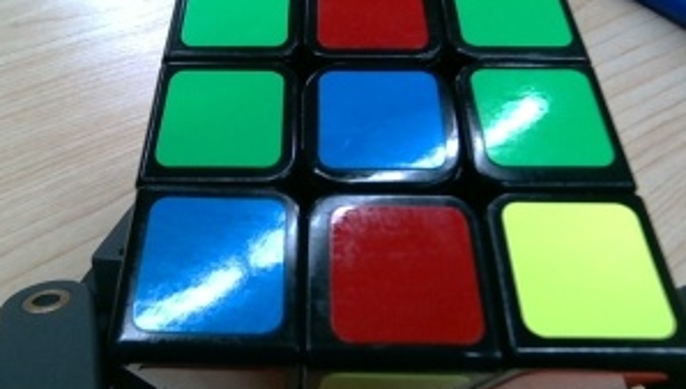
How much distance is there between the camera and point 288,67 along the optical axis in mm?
78

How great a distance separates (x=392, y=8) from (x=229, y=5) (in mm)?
27

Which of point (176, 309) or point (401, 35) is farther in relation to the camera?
point (401, 35)

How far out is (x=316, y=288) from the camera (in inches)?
2.39

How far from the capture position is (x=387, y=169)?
7.0 centimetres

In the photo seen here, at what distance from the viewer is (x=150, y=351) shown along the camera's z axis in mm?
57

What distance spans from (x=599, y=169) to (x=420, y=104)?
0.086 ft

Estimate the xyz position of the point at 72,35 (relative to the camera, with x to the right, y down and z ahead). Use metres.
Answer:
(-0.103, -0.060, 0.181)

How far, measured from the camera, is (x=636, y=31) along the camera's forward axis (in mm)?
202

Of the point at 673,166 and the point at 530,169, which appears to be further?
the point at 673,166

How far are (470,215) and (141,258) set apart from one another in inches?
1.70

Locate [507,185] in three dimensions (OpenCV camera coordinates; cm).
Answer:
(2.2, -0.1, 7.0)

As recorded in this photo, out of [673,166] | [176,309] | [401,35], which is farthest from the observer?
[673,166]

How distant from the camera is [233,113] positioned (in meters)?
0.073

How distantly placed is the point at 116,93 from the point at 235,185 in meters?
0.121

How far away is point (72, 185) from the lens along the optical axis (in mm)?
144

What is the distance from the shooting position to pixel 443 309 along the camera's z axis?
6.0 cm

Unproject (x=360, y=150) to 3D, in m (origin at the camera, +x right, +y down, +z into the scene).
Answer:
(0.002, -0.006, 0.071)

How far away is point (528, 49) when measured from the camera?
82mm

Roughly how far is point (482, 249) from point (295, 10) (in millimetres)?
49

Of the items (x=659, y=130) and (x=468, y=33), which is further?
(x=659, y=130)

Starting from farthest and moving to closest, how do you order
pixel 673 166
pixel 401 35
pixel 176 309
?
1. pixel 673 166
2. pixel 401 35
3. pixel 176 309
